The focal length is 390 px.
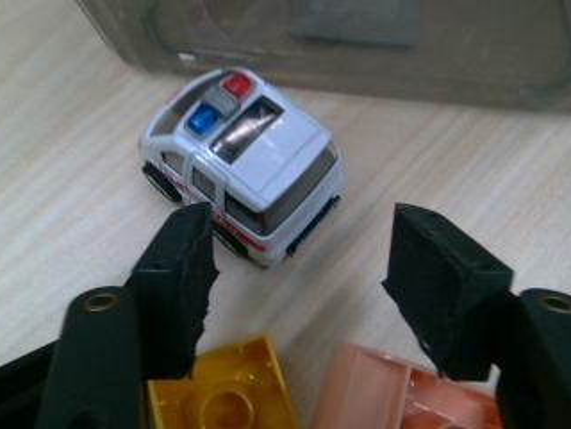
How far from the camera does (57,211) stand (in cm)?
12.9

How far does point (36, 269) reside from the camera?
0.123 meters

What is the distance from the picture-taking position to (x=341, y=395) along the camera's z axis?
0.098 meters

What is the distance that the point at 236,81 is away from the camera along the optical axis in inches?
4.38

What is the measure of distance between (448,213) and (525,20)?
3.64 inches

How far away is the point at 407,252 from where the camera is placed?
0.090m

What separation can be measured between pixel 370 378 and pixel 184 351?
0.164ft

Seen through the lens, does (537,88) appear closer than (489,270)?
No

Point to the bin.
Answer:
[355,45]

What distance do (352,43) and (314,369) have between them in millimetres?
120

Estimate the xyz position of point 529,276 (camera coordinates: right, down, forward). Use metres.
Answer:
(0.078, 0.020, 0.128)

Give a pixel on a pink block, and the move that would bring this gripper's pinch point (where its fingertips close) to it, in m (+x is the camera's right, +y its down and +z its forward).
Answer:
(389, 397), offset (0.020, 0.039, -0.017)

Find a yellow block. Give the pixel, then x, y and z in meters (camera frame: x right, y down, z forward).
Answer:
(225, 394), at (-0.015, 0.044, 0.093)

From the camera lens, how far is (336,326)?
0.394 ft

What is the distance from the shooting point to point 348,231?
130 mm

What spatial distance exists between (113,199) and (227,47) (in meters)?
0.074

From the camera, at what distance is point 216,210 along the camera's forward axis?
9.5 centimetres

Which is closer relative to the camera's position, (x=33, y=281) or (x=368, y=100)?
(x=33, y=281)

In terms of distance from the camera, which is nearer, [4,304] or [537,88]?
[4,304]

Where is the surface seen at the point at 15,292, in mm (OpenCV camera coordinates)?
(-87, 25, 120)
